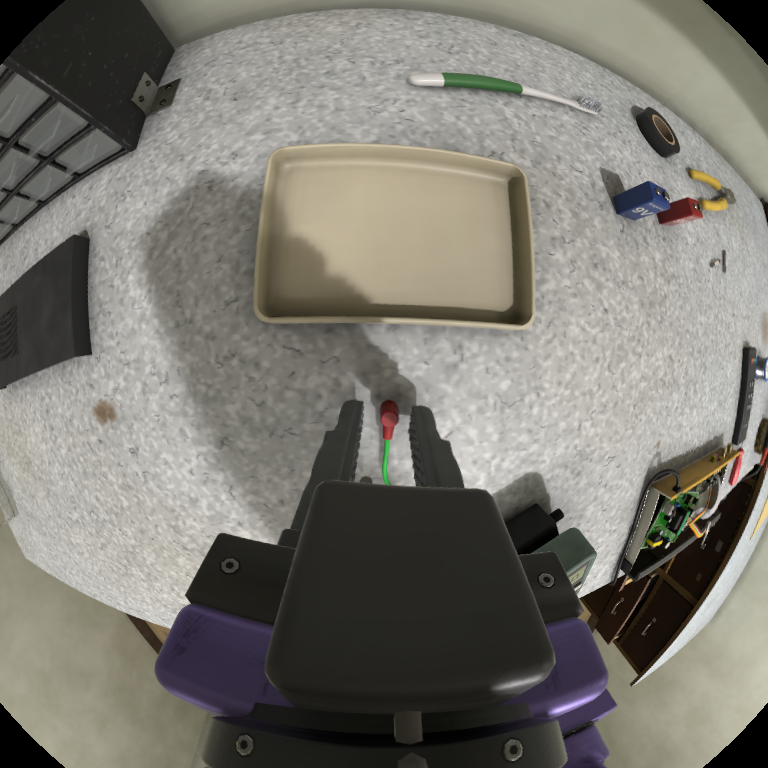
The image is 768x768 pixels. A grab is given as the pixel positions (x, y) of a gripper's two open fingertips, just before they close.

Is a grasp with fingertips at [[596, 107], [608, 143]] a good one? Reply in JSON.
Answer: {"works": false, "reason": "off_balance"}

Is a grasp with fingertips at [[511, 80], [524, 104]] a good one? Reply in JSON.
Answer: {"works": true}

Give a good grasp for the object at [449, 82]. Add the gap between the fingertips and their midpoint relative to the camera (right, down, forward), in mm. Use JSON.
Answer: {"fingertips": [[503, 73], [522, 109]], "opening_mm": 46, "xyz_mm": [105, -240, 145]}

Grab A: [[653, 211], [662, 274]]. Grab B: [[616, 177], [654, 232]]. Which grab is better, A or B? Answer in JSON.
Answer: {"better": "B", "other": "slips"}

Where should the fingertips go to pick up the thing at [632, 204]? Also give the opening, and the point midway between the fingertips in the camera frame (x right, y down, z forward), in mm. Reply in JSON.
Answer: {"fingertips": [[632, 183], [641, 225]], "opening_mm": 39, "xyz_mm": [206, -146, 151]}

